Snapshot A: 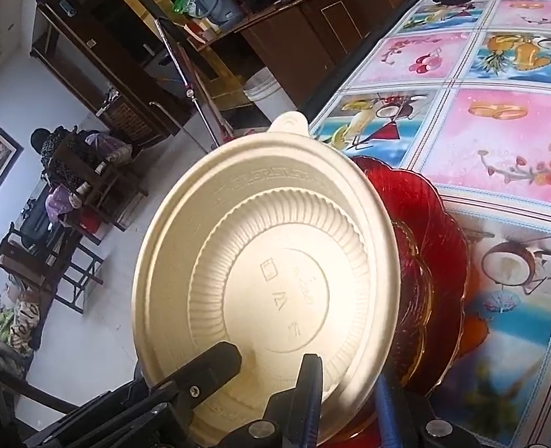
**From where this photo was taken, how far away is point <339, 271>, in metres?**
About 0.14 m.

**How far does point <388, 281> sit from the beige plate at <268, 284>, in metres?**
About 0.08 m.

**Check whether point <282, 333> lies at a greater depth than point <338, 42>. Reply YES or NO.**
NO.

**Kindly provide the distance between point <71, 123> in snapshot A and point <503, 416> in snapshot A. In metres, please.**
About 5.28 m.

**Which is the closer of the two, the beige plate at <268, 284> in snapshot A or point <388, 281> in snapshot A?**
Point <388, 281> in snapshot A.

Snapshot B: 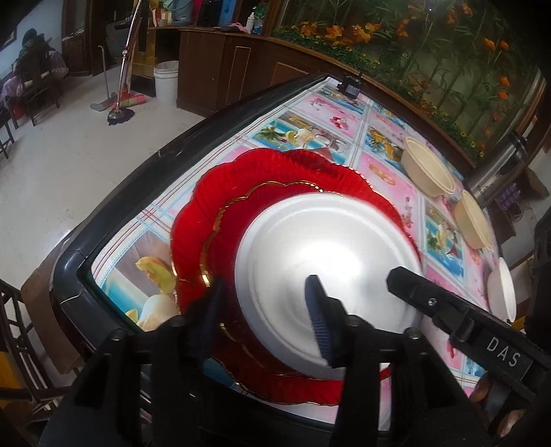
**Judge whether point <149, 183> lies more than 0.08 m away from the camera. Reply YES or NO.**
YES.

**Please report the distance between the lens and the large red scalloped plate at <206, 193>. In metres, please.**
About 0.13 m.

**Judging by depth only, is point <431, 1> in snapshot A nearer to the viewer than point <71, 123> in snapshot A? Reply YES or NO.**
YES.

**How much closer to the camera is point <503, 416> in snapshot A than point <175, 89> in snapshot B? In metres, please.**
1.18 m.

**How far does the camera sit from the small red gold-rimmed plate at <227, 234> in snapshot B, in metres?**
About 0.14 m.

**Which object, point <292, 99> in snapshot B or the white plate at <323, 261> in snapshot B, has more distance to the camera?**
Point <292, 99> in snapshot B.

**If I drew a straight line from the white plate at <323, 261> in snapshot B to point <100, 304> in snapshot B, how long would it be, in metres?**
About 0.16 m.

